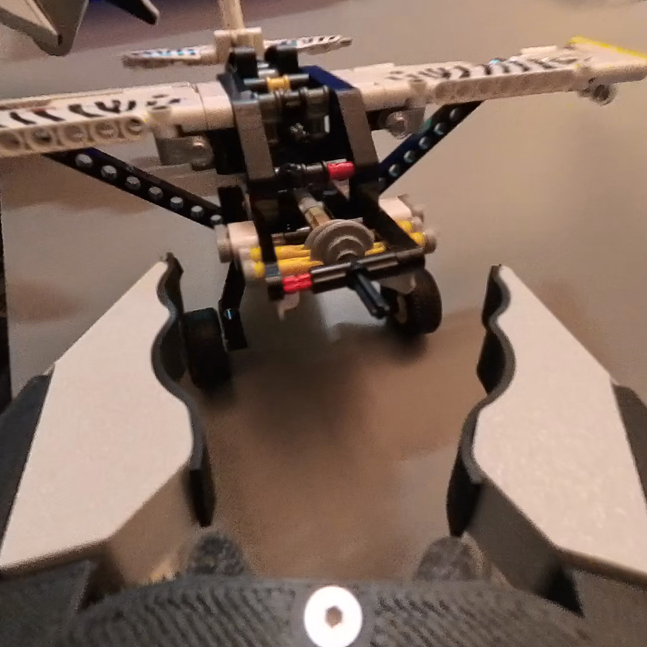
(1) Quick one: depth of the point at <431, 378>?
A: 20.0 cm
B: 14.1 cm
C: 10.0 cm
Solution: A
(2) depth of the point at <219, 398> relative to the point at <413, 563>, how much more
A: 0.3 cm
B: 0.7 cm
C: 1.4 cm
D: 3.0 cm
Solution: D
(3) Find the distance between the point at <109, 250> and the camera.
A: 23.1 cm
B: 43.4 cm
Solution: A
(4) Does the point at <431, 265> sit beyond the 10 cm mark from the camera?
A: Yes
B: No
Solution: A
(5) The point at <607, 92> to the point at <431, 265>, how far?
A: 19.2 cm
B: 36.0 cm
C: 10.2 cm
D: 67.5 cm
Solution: C
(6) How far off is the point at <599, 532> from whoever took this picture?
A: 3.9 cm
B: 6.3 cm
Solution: B
